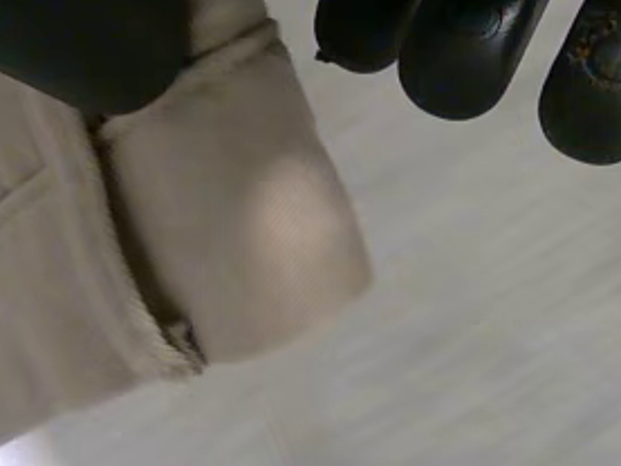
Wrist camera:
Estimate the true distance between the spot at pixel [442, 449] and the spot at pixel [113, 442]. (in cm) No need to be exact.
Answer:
roughly 21 centimetres
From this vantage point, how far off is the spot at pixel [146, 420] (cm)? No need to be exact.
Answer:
roughly 58 centimetres
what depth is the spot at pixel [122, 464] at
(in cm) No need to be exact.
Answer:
roughly 58 centimetres
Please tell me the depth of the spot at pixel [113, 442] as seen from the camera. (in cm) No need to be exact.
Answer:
roughly 58 centimetres
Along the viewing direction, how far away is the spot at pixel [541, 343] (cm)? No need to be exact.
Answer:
roughly 55 centimetres
